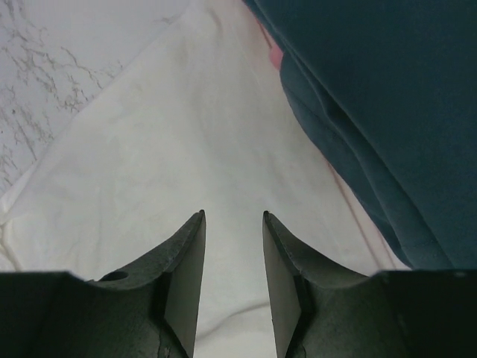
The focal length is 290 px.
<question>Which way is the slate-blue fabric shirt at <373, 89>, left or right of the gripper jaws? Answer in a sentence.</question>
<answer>The answer is right.</answer>
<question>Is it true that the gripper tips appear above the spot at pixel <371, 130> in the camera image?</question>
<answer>No.</answer>
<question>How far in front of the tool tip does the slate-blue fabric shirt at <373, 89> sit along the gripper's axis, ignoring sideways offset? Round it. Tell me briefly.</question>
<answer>Approximately 2 cm.</answer>
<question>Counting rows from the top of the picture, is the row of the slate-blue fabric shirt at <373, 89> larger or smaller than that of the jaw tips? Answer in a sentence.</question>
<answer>The row number is smaller for the slate-blue fabric shirt at <373, 89>.</answer>
